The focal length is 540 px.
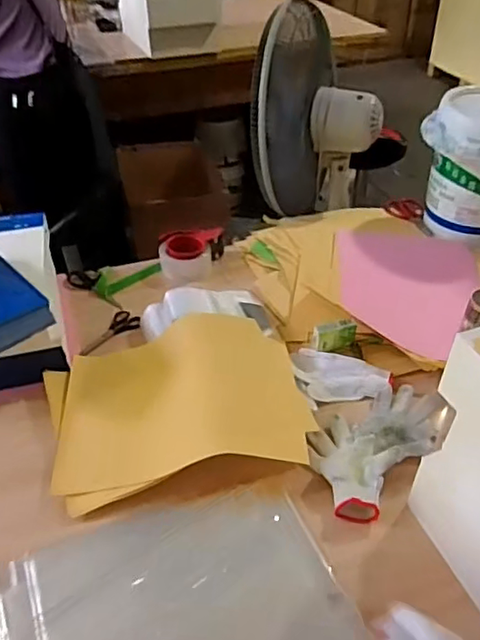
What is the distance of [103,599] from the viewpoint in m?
0.62

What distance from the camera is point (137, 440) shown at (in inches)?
30.60

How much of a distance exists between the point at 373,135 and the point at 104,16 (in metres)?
1.76

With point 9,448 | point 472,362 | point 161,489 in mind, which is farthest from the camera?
point 9,448

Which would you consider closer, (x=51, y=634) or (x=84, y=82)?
(x=51, y=634)

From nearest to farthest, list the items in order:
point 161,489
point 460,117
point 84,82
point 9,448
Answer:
point 161,489 → point 9,448 → point 460,117 → point 84,82

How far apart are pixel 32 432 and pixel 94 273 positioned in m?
0.40

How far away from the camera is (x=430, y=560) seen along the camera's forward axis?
631 millimetres

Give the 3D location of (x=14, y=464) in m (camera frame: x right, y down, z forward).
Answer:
(-0.346, 0.231, 0.829)

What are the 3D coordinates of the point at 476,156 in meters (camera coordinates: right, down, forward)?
(0.478, -0.305, 1.161)

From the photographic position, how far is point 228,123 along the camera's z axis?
9.200 feet

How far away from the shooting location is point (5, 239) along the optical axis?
98.6cm

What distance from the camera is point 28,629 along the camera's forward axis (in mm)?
582

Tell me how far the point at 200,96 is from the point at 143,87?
9.09 inches

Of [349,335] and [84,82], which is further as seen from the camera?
[84,82]

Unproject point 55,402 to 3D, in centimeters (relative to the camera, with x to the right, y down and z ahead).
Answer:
(-28.5, 14.0, 85.9)

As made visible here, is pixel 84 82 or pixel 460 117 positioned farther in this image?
pixel 84 82

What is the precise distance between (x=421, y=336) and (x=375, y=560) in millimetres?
555

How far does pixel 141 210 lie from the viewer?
92.15 inches

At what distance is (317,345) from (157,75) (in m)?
1.74

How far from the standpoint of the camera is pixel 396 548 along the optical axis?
0.65 metres

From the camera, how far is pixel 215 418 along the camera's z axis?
77.4 centimetres

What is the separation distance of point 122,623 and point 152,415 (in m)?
0.30
